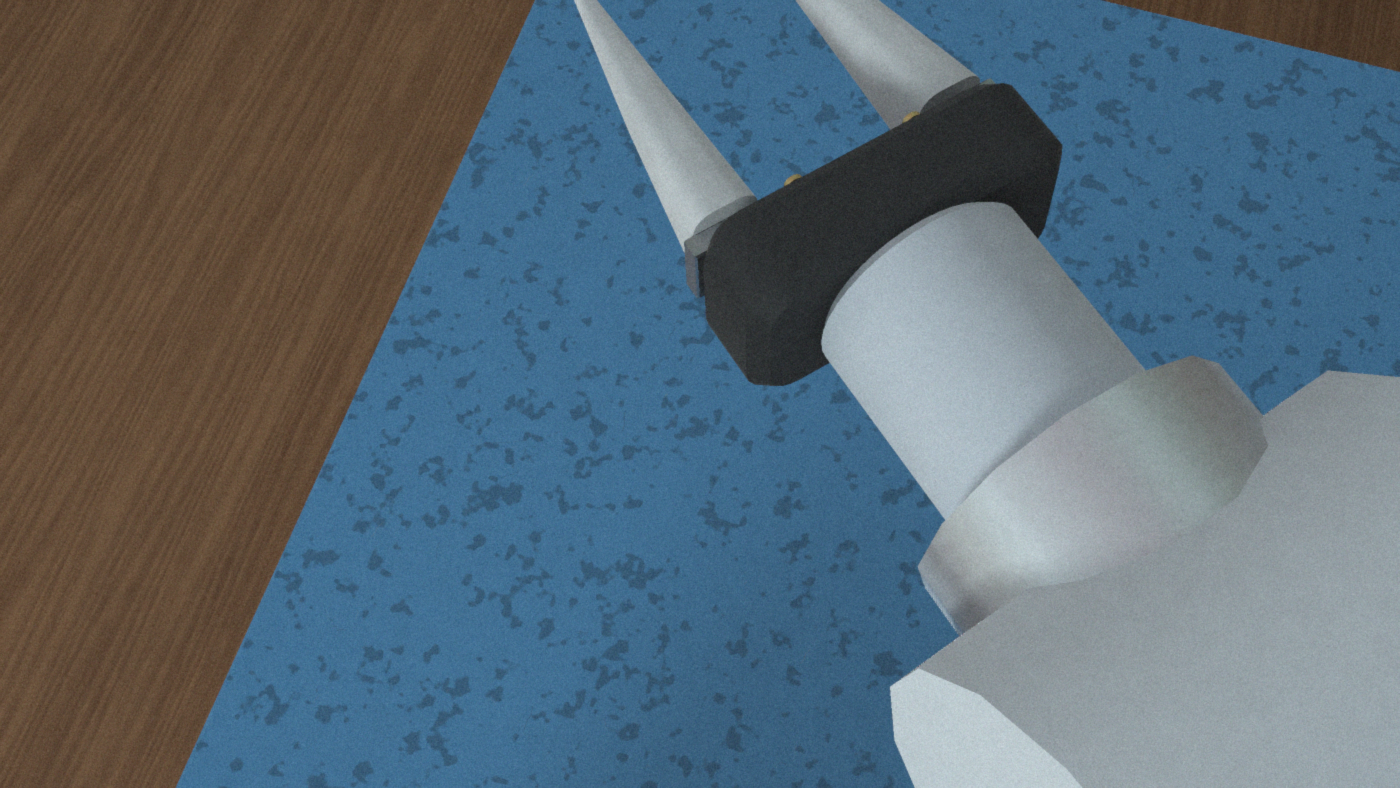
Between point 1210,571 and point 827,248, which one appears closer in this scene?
point 1210,571

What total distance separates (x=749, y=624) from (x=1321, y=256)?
30.9 centimetres

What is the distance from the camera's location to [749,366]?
458 millimetres

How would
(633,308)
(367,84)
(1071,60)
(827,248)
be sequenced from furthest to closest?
1. (367,84)
2. (1071,60)
3. (633,308)
4. (827,248)

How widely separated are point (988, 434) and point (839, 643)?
34.3cm

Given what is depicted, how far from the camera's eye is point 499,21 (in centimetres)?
180.4

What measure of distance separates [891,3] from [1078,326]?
1.666 ft

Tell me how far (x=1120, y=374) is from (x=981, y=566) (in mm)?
55

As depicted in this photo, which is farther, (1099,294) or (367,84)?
(367,84)

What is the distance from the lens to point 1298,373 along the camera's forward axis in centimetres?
80.6

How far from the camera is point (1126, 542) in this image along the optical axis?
385 millimetres

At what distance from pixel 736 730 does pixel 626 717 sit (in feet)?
0.141

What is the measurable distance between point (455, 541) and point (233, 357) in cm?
91.6

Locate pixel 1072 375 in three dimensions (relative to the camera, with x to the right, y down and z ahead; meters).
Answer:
(0.082, -0.004, 0.414)

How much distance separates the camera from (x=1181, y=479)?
0.388 meters

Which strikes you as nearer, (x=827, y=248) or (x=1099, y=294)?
(x=827, y=248)

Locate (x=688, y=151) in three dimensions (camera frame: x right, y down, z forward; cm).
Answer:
(-0.3, -6.0, 46.3)

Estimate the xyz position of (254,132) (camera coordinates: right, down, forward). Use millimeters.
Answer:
(-411, -241, 1740)

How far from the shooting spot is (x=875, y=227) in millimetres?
437

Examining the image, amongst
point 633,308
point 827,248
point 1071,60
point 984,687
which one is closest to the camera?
point 984,687

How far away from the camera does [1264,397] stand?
2.625 feet

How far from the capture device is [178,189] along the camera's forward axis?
67.30 inches

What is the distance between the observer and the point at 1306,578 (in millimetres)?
365
